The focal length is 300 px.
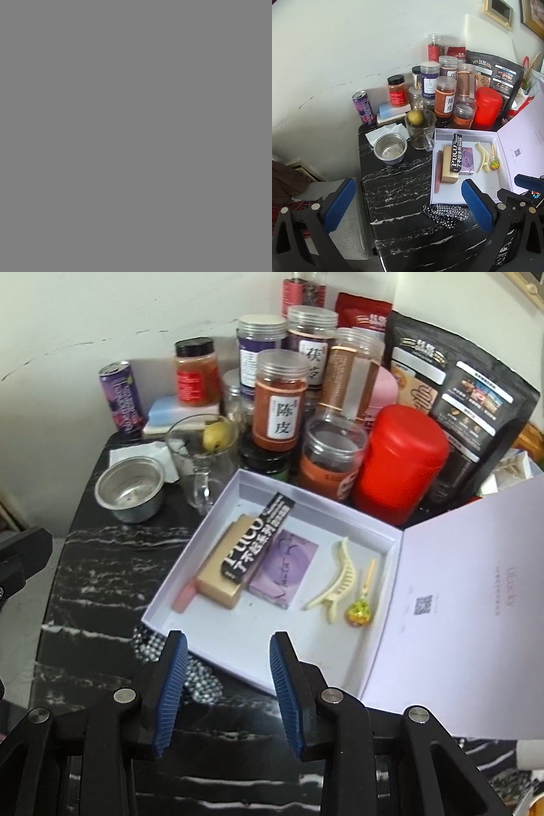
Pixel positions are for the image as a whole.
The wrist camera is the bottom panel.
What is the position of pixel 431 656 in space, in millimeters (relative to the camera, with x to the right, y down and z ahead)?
(132, 87, 201)

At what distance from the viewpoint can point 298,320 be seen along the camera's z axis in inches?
10.54

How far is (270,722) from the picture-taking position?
10.45 inches

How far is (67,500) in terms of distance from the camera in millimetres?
654

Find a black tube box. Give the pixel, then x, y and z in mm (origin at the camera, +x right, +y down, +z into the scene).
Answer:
(258,539), at (-13, -5, 308)

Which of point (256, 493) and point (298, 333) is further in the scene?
point (256, 493)

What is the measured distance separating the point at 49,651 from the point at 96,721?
1.065 feet

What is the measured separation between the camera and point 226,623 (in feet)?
1.032

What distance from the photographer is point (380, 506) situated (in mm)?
380

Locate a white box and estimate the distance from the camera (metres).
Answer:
(318,646), 0.310 metres

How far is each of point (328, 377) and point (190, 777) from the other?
45.6 centimetres

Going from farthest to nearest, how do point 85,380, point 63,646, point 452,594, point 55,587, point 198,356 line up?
point 85,380 → point 198,356 → point 55,587 → point 63,646 → point 452,594

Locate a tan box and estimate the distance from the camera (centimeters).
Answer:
[220,587], 29.6 centimeters

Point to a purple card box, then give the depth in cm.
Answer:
(285, 570), 33.8 cm

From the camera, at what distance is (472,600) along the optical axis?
0.199m

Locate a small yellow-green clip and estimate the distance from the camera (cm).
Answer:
[362,608], 31.5 cm

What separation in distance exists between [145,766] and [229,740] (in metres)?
0.096

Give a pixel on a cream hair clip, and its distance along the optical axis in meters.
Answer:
[342,581], 0.337 meters

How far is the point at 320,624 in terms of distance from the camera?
0.325 meters

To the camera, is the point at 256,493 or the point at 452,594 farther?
the point at 256,493

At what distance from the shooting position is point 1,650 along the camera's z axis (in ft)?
1.548

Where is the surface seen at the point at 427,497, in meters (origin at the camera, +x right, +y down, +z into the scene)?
(0.247, -0.075, 0.416)

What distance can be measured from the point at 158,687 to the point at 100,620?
29.0cm
